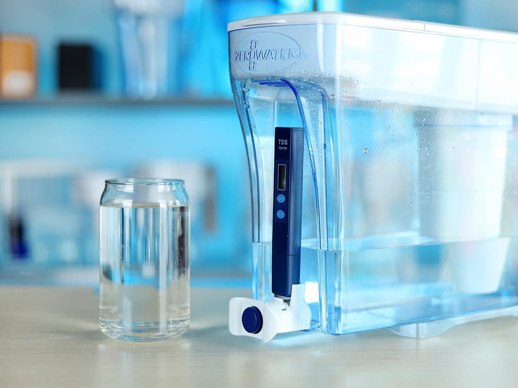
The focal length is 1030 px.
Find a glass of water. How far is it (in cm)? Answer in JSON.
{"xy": [144, 259], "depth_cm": 84.5}
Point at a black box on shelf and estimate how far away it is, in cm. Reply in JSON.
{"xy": [78, 68], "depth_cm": 190.0}
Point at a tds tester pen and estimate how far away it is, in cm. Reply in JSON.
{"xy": [286, 209], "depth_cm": 84.5}
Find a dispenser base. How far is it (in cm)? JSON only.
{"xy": [466, 318], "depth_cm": 91.5}
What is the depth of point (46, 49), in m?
2.016
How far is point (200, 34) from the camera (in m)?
1.875
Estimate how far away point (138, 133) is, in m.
2.031
